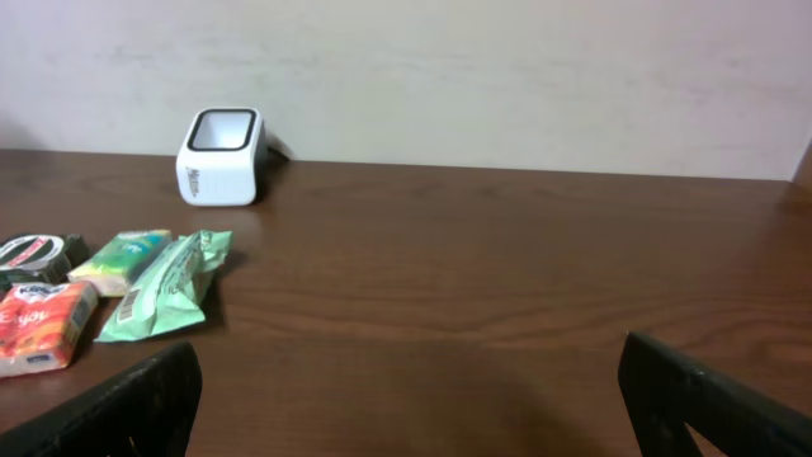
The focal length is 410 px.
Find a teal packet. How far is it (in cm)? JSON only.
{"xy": [159, 306], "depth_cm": 29.8}
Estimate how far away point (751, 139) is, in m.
0.575
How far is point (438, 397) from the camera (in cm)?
27.6
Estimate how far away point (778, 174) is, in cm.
60.0
